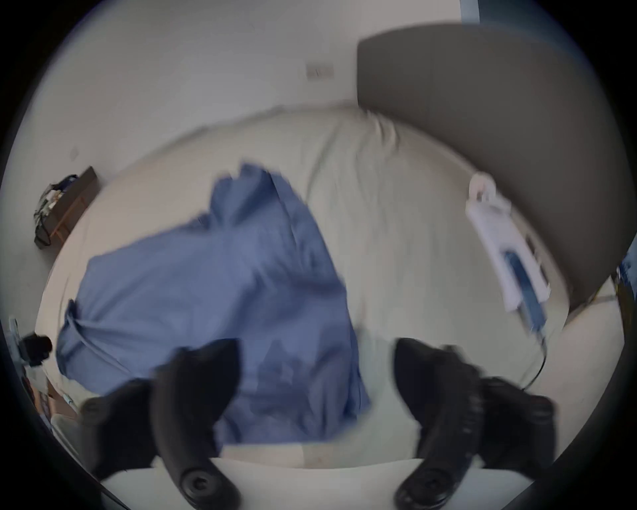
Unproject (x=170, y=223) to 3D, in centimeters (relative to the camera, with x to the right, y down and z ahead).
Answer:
(-29.6, -6.3, 29.8)

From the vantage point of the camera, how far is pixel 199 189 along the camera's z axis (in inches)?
14.49

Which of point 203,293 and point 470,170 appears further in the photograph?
point 470,170

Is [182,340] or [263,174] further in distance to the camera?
[263,174]

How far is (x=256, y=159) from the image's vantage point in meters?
0.43

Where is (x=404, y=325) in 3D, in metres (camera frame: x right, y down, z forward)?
(0.093, 0.075, 0.182)

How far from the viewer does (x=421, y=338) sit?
17.1 cm

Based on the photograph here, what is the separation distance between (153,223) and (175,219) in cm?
7.4

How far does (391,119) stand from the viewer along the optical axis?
720mm

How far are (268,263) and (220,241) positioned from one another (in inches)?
3.68

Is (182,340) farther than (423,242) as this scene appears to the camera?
No

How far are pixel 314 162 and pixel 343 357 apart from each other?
0.40 m

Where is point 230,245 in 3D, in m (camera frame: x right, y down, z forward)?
(-0.127, -0.015, 0.251)

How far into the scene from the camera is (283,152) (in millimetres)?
454

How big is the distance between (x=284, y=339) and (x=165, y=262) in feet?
0.77

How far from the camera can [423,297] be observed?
0.20 m

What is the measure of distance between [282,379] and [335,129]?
2.337 feet

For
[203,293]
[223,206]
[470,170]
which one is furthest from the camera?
[470,170]

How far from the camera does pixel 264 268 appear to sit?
22.4cm

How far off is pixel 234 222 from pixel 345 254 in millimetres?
179

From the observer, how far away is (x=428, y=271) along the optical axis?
221 mm

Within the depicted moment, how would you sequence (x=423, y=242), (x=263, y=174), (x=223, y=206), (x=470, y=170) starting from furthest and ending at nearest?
(x=470, y=170)
(x=263, y=174)
(x=223, y=206)
(x=423, y=242)

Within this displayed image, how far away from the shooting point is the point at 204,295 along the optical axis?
0.21m
